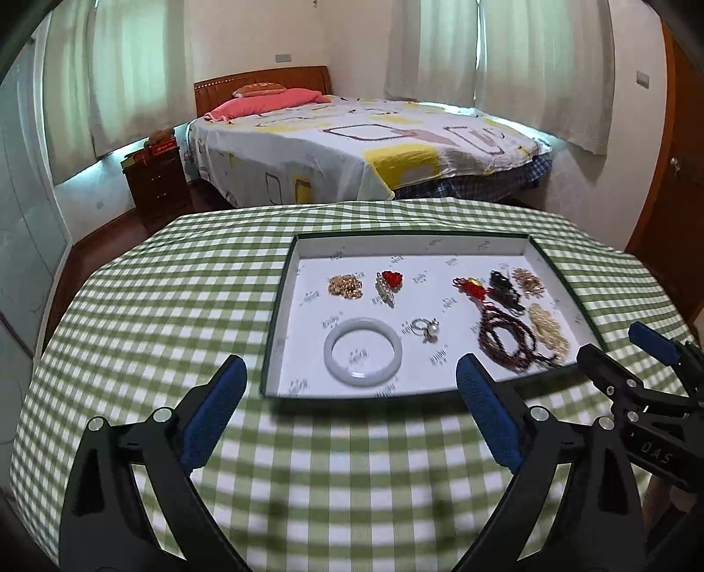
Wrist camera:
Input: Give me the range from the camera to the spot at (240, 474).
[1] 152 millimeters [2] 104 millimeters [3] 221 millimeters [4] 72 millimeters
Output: 1
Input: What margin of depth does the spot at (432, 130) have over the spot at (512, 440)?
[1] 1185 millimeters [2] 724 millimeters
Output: 2
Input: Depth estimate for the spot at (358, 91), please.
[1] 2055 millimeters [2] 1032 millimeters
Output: 1
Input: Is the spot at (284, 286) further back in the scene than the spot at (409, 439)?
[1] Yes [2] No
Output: 1
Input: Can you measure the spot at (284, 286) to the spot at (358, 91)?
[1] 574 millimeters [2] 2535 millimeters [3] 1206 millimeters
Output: 2
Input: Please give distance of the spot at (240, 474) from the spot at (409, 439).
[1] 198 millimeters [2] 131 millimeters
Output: 2
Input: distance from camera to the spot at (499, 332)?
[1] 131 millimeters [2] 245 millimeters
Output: 2
